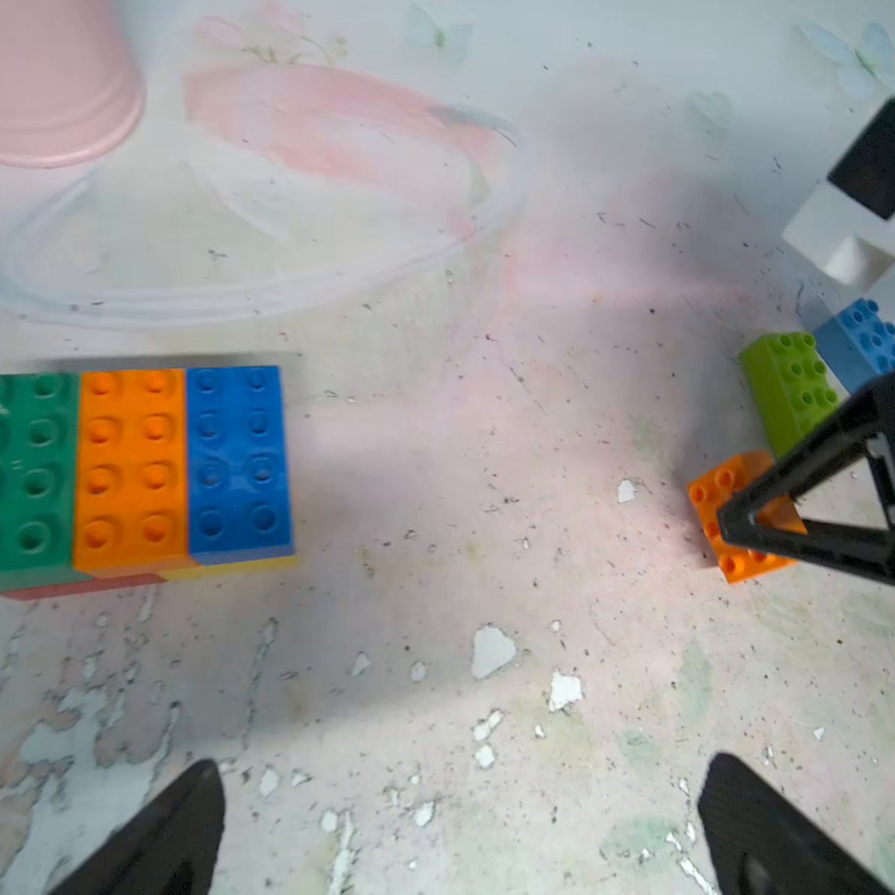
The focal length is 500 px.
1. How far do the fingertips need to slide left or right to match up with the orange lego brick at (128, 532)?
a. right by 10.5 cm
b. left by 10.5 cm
b. left by 10.5 cm
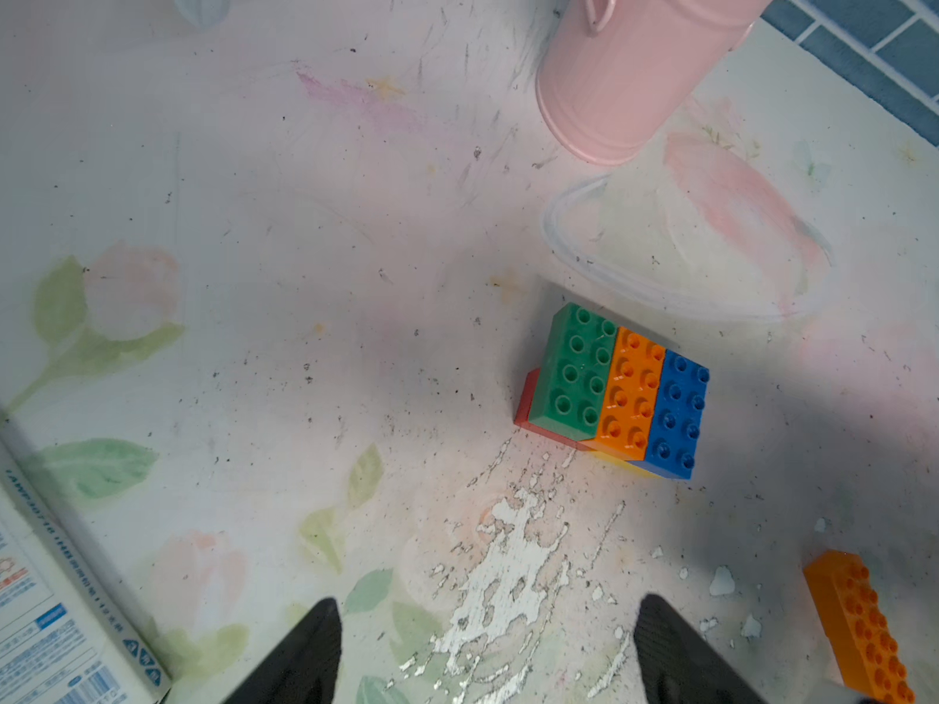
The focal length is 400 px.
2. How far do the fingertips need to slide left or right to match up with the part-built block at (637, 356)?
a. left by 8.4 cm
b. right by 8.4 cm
b. right by 8.4 cm
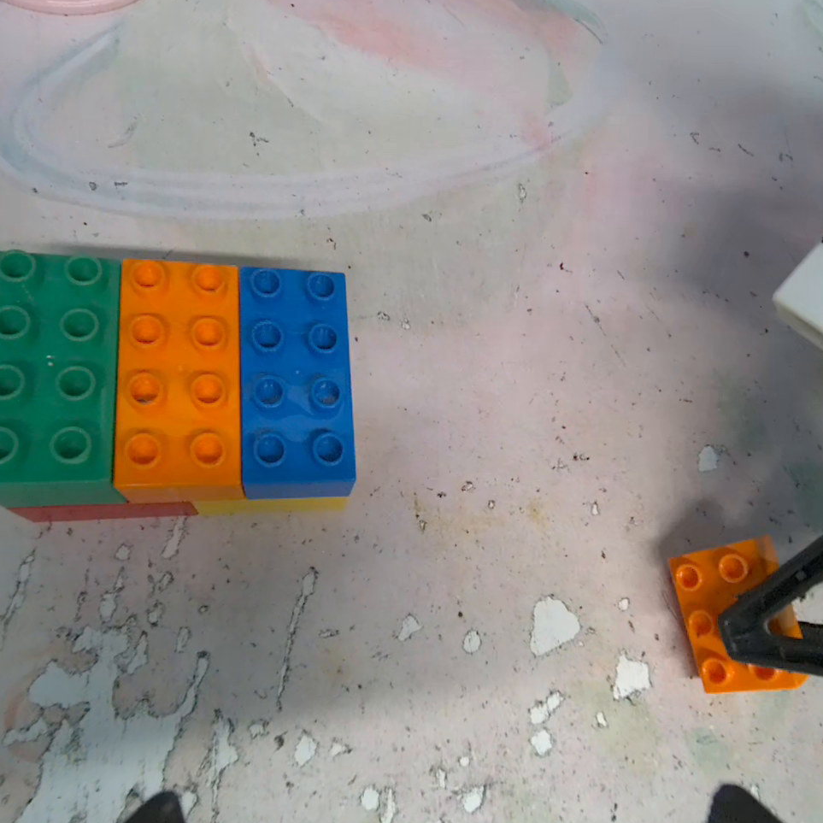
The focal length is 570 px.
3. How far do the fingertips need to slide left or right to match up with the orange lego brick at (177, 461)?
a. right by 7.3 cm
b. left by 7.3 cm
b. left by 7.3 cm
